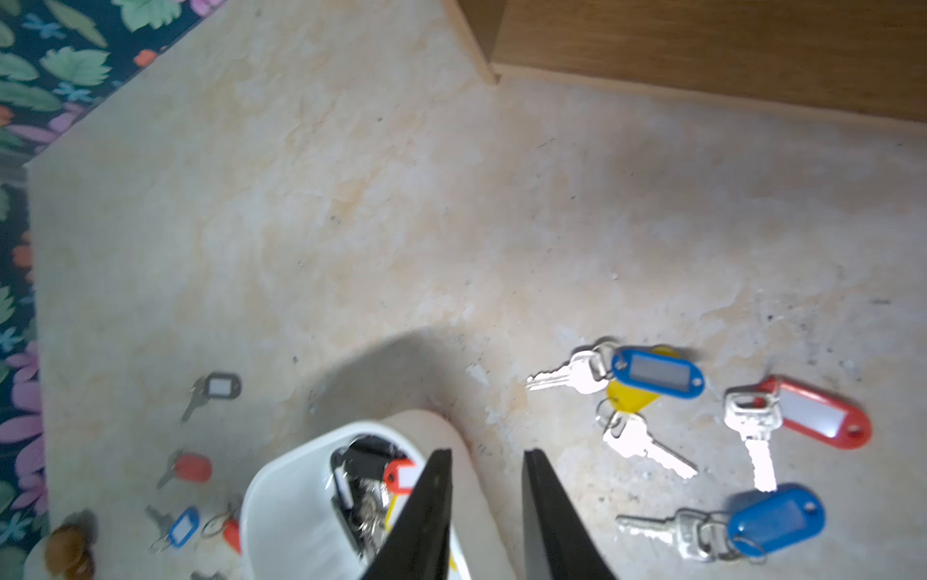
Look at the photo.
the blue key tag at pixel (783, 520) actual length (centimetres): 5
the blue key tag at pixel (783, 520) z-depth (centimetres): 17
the yellow tag at pixel (629, 399) distance from lens (centimetres): 20
